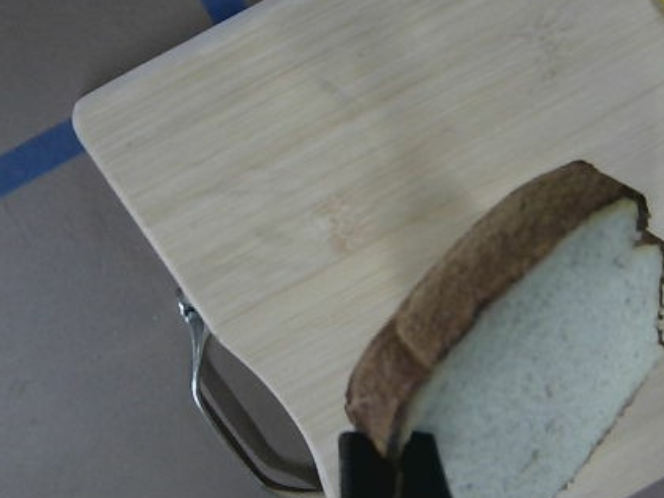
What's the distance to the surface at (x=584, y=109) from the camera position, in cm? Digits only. 21.3
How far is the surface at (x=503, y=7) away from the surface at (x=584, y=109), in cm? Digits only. 4.2
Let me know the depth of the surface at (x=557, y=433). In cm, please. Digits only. 18.9
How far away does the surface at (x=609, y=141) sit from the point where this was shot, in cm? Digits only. 22.0
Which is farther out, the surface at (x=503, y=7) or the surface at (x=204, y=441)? surface at (x=204, y=441)
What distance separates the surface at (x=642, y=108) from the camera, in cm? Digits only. 21.7
